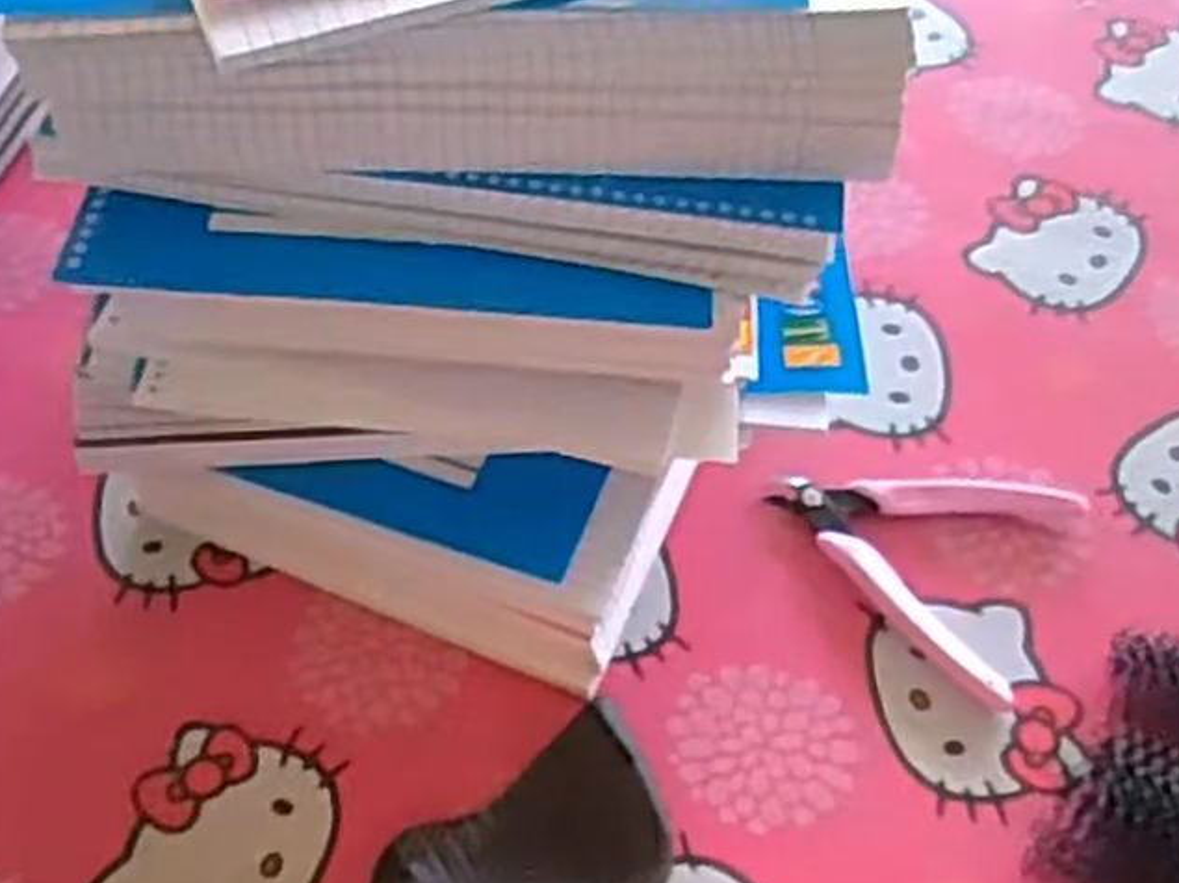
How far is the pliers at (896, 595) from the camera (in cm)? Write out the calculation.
Edges: (771, 502), (1087, 502)
Physical size across the line of sight ≈ 12.6 cm
Apparent size = 1087 − 771 = 316 px
Focal length ≈ 1400 px
Distance = focal length × physical size ÷ apparent size = 1400 × 12.6 ÷ 316 = 55.8 cm
